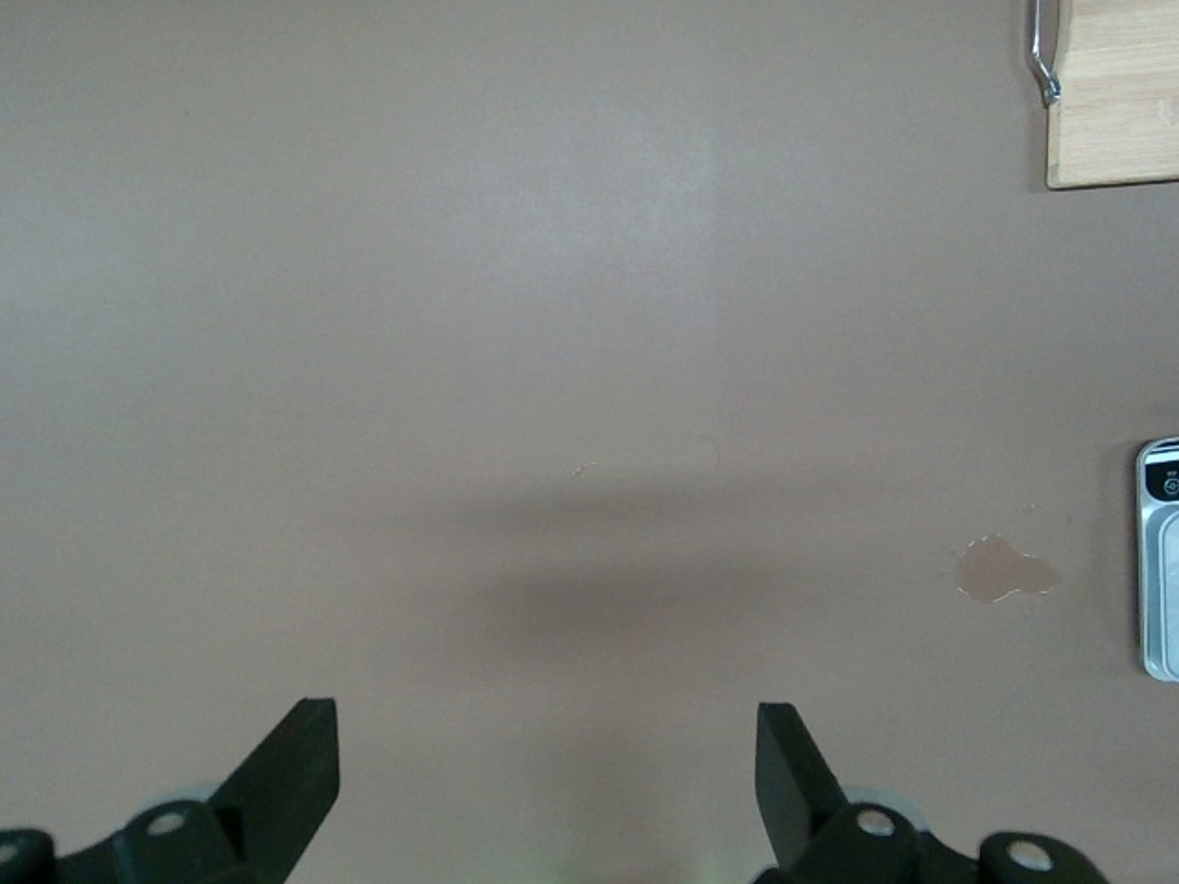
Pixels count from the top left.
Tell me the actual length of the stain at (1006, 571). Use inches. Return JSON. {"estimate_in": 2.8}
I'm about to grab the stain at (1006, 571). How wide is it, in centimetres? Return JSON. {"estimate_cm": 4.9}
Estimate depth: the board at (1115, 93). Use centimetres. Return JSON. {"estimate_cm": 52.5}
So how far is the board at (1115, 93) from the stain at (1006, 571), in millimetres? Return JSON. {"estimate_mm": 375}
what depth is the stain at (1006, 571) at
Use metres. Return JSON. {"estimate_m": 0.594}
